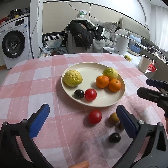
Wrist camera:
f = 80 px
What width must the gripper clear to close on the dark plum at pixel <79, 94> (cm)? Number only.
3.1

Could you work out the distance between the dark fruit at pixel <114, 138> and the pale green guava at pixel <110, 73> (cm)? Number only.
21.7

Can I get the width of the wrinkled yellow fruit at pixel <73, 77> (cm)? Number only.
5.7

